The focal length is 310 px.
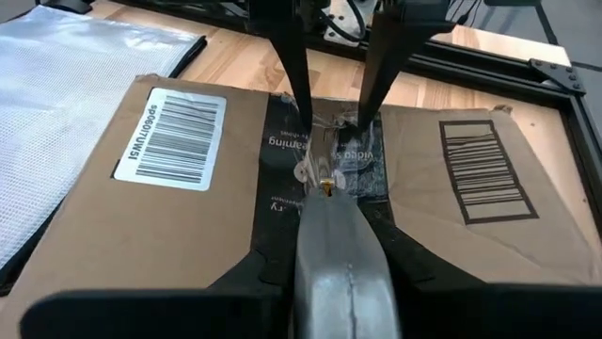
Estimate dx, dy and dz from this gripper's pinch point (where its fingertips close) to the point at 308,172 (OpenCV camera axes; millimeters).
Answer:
(-6, -17, 71)

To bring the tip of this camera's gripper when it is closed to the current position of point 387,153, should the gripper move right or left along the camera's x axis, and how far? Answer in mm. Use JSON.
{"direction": "right", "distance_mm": 44}

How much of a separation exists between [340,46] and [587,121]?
1.066 ft

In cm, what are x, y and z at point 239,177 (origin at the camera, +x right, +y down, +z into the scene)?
(-3.4, 0.4, 17.2)

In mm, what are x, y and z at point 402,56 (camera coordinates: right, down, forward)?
(56, -62, 167)

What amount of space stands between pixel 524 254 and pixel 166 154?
19.9 cm

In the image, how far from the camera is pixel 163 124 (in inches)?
7.44

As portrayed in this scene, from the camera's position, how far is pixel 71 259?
132mm

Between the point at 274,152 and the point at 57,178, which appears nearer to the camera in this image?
the point at 274,152

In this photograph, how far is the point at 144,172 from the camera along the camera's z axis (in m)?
0.165

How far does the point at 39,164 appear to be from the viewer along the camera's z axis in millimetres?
291

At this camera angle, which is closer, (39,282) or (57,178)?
(39,282)

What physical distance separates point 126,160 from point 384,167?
0.149 meters

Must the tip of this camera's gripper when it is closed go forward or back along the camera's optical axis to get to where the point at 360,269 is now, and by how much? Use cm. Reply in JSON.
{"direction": "back", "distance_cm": 4.9}

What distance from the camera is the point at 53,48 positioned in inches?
15.96

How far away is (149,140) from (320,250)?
0.152 meters

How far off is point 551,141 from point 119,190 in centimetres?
45.0

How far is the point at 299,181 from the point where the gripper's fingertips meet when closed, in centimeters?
6.9

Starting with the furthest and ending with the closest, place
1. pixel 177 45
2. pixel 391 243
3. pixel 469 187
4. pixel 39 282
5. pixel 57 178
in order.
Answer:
pixel 177 45 > pixel 57 178 > pixel 469 187 > pixel 39 282 > pixel 391 243

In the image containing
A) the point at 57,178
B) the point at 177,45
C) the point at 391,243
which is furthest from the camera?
the point at 177,45

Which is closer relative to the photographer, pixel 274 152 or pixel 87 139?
pixel 274 152

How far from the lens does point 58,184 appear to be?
10.99 inches

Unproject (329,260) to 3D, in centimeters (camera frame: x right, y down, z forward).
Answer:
(0.6, 1.8, 6.2)

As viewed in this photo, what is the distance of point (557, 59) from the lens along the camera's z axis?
46.9 centimetres

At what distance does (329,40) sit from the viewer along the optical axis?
1.451ft

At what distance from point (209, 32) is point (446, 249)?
17.72 inches

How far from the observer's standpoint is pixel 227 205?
0.158 meters
